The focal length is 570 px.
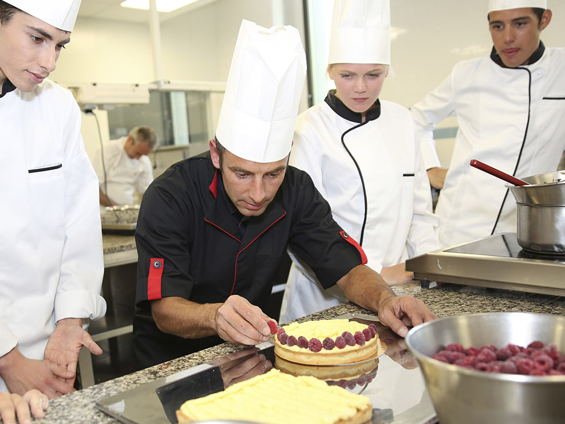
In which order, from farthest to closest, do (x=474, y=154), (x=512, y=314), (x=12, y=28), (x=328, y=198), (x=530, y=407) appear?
(x=474, y=154) > (x=328, y=198) > (x=12, y=28) > (x=512, y=314) > (x=530, y=407)

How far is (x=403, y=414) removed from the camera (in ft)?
2.95

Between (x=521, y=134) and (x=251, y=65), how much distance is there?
4.77 feet

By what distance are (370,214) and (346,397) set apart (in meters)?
1.21

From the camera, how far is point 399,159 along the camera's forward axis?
2135 millimetres

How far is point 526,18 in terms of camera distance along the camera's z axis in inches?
92.2

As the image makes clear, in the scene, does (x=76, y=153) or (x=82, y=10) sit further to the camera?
(x=82, y=10)

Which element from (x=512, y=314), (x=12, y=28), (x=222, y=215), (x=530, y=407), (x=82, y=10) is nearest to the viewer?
(x=530, y=407)

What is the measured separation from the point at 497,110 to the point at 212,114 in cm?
257

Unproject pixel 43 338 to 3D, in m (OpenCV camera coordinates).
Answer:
(-0.68, 0.36, 1.56)

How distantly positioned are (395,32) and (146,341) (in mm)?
3859

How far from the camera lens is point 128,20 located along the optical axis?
536 cm

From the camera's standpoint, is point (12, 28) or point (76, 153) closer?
point (12, 28)

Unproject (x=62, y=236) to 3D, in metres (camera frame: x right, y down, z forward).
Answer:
(-0.64, 0.07, 1.61)

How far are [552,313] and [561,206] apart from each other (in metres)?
0.25

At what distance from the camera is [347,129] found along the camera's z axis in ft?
6.84

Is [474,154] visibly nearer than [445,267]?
No

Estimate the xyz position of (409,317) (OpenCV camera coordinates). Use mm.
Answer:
(293, 246, 1349)

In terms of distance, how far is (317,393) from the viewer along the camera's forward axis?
94 centimetres

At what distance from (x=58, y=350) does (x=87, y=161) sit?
0.57 meters

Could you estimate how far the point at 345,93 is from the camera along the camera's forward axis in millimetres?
2078

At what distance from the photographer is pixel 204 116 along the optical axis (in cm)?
467

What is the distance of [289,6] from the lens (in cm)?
548
